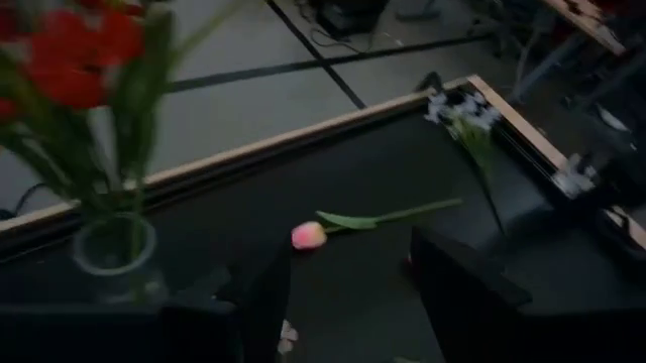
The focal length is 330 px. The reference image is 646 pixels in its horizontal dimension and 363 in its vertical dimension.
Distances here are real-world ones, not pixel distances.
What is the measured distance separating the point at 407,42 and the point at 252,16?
1.310 m

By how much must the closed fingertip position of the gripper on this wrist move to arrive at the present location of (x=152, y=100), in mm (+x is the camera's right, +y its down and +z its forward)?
(-100, -63, 60)

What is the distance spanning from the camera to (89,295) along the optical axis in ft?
1.035

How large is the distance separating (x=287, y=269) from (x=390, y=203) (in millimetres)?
443

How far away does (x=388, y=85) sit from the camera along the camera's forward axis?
230.1cm

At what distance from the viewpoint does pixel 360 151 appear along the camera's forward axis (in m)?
0.566

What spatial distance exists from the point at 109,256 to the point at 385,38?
2.818m

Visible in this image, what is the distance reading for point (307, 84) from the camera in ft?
6.599

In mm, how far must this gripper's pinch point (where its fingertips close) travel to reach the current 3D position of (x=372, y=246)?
365

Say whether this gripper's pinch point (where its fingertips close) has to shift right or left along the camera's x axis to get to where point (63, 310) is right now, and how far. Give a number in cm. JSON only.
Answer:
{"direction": "left", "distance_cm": 4.0}

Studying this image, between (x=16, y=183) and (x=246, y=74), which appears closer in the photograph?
(x=16, y=183)

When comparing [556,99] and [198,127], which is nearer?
[198,127]

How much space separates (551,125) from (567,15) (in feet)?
2.868

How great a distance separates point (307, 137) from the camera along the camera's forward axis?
0.526 metres

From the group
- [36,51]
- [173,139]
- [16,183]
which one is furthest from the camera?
[173,139]

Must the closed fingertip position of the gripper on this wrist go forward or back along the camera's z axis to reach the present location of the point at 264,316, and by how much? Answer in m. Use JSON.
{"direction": "back", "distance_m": 0.035}

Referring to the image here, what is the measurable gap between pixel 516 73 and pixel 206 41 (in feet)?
9.054

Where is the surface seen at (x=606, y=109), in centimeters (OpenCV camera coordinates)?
(202.3, -54.1, 232.5)

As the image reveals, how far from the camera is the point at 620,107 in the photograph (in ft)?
7.881

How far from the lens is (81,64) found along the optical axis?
114 mm

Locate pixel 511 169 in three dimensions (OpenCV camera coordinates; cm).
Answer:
(39.6, -3.1, 69.0)

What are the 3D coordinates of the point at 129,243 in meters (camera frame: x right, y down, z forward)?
(-0.142, 0.043, 0.235)

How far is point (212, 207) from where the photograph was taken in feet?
1.360

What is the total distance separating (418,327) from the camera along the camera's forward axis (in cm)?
41.6

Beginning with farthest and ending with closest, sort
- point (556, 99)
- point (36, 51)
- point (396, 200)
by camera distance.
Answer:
1. point (556, 99)
2. point (396, 200)
3. point (36, 51)

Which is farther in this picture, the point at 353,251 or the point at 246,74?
the point at 246,74

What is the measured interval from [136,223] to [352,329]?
270 mm
